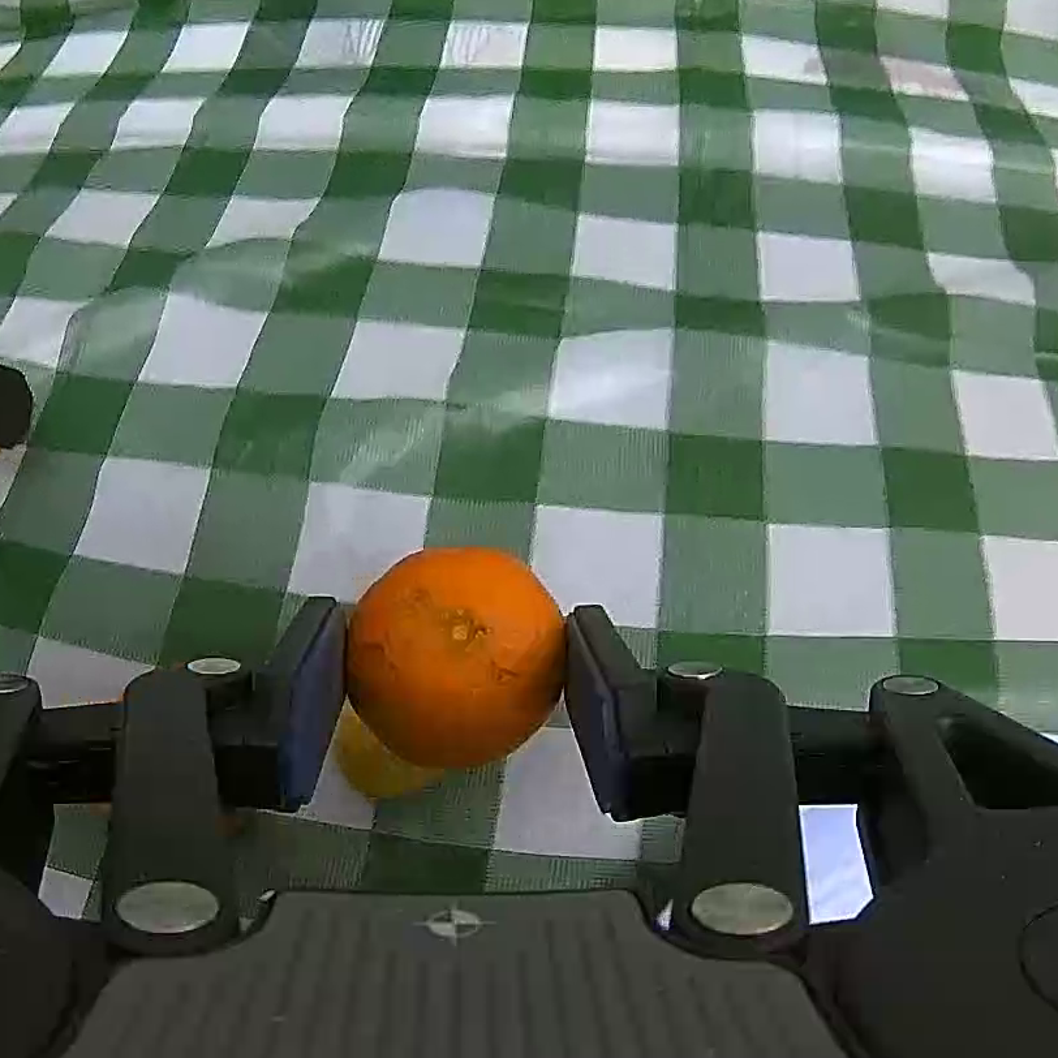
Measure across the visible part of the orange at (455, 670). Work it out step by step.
Physical size ≈ 3.2 cm
Edge pixels: (455, 549), (455, 768)
Size in pixels = 768 − 549 = 219 px
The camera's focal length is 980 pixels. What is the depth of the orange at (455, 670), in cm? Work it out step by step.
Distance from the camera = focal length × physical size ÷ size in pixels = 980 × 3.2 ÷ 219 = 14.3 cm
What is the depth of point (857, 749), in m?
0.085
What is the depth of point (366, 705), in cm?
13.4
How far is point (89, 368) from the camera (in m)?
0.282
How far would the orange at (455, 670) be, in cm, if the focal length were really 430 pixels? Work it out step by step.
Distance from the camera = focal length × physical size ÷ size in pixels = 430 × 3.2 ÷ 219 = 6.3 cm
